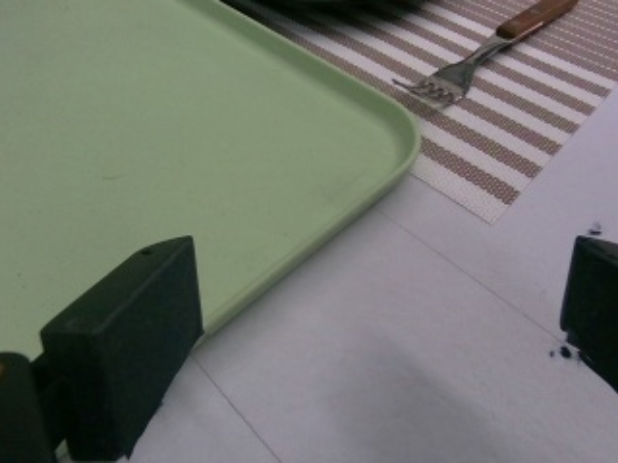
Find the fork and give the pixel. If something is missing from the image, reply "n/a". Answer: (472, 62)
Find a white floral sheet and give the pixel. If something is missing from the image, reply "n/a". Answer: n/a
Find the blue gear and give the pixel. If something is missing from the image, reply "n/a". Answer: n/a
